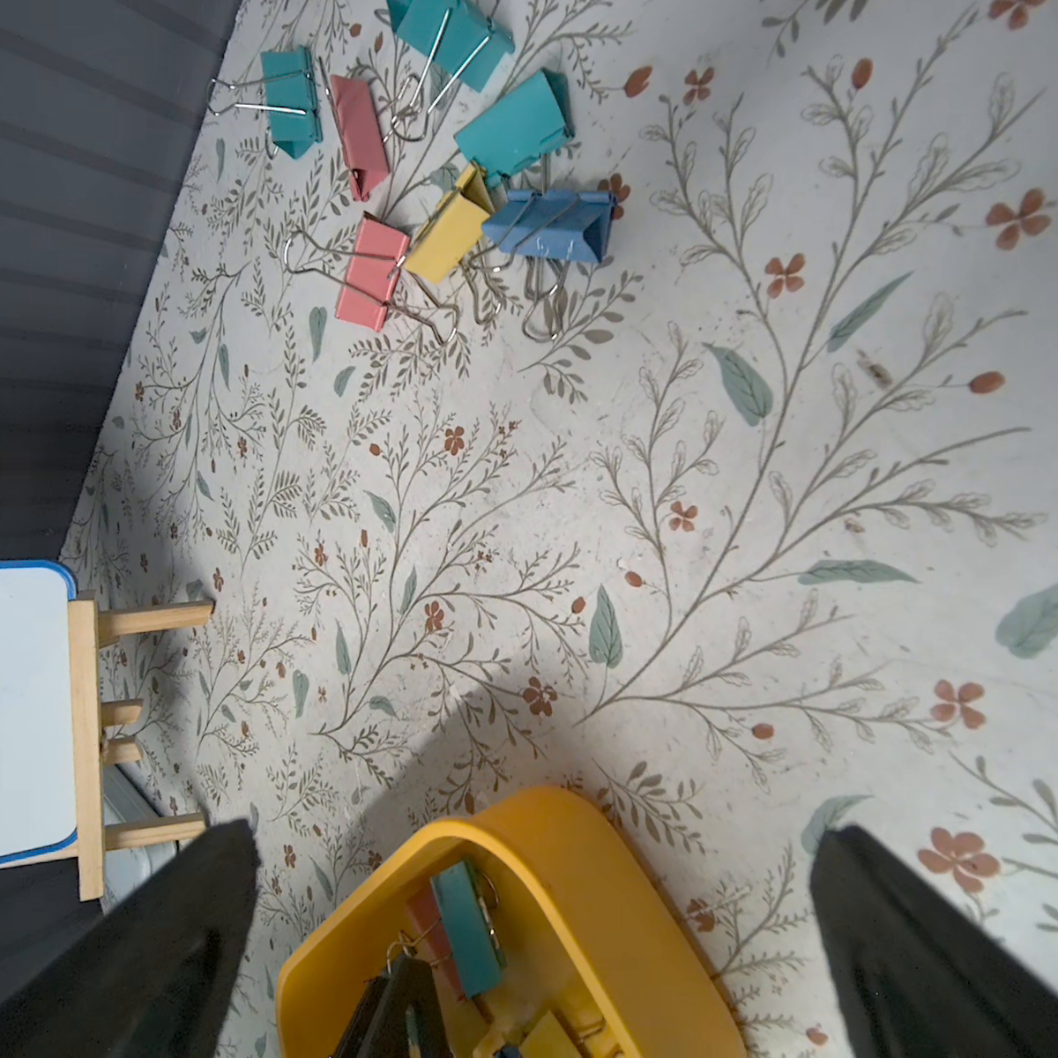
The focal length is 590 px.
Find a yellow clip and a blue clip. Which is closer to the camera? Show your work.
Yellow clip: pixel (451, 233), depth ≈ 27.3 cm
Blue clip: pixel (557, 226), depth ≈ 23.7 cm
Comparison: 23.7 < 27.3
Answer: blue clip
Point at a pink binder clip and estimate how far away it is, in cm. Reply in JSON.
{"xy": [351, 93], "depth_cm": 31.5}
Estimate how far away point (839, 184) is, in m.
0.194
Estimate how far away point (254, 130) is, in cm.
39.7
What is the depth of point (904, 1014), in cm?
7.9
